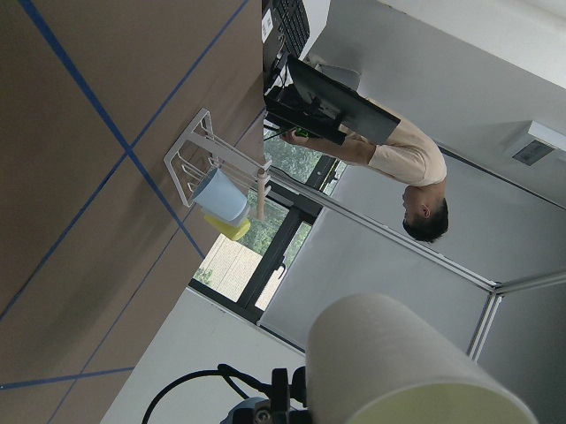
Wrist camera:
* **depth reading for the point at column 342, row 342:** 23cm
* **camera range to the point at column 257, row 292:** 274cm
* **camera-to-point at column 392, row 77 distance:** 262cm
* **closest to lens, the point at column 348, row 59 or the point at column 141, row 121:** The point at column 141, row 121
